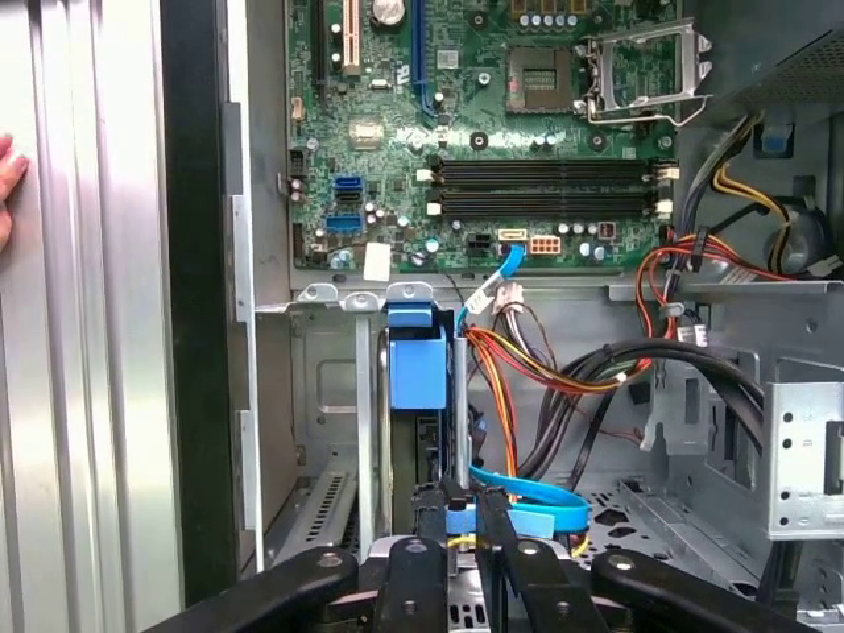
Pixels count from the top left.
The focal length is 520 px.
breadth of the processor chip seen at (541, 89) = 4 cm.
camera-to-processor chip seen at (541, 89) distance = 34 cm.
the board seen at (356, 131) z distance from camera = 34 cm.
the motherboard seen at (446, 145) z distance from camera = 34 cm.
